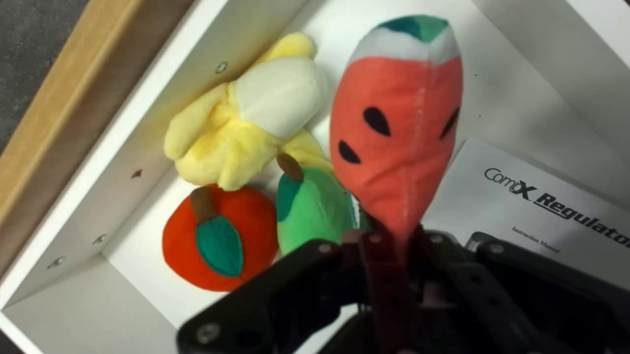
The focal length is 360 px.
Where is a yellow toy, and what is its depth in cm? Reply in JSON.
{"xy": [239, 126], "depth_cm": 22.6}
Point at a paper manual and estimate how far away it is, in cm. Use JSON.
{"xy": [502, 199], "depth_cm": 24.4}
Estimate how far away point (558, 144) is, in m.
0.231
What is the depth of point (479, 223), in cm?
25.2
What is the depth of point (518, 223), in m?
0.245
